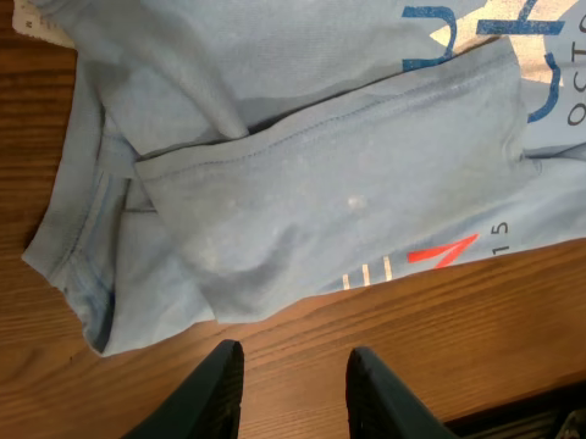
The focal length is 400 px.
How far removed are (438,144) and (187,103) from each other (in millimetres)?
132

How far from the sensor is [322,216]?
0.717 ft

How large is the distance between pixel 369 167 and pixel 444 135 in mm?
45

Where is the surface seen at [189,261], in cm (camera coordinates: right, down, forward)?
(-5.2, 2.1, 20.1)

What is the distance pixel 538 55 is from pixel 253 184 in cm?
17.3

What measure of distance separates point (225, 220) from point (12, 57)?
0.109 m

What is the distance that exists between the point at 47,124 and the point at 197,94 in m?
0.067

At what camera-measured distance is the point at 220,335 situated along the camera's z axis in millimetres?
263

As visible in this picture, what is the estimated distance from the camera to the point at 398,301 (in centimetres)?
29.5

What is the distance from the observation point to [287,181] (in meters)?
0.196

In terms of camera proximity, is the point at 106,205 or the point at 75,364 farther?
the point at 75,364

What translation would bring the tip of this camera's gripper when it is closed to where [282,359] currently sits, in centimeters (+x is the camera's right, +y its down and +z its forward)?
(-0.8, 6.9, 19.6)

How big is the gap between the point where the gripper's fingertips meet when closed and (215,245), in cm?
11.3

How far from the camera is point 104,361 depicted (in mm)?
248

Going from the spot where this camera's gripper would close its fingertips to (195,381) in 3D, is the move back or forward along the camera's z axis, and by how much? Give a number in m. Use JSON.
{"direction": "back", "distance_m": 0.024}

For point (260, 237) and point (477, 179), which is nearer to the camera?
point (260, 237)

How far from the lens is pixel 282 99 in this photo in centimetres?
19.1

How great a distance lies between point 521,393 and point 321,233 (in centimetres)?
35.5

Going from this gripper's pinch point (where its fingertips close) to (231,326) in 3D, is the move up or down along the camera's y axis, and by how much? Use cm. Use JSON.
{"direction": "down", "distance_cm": 3.6}

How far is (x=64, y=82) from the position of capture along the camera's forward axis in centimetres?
17.0

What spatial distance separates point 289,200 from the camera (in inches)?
7.98

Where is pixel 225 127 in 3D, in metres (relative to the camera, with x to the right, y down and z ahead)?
(-0.031, -0.043, 0.185)

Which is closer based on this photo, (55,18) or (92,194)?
(55,18)

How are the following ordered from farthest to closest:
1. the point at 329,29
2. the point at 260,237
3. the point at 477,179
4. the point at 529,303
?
the point at 529,303 > the point at 477,179 > the point at 260,237 > the point at 329,29

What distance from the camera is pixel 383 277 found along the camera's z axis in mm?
264

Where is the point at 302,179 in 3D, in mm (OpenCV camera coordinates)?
(5, -20, 198)

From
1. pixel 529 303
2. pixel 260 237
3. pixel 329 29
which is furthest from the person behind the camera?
pixel 529 303
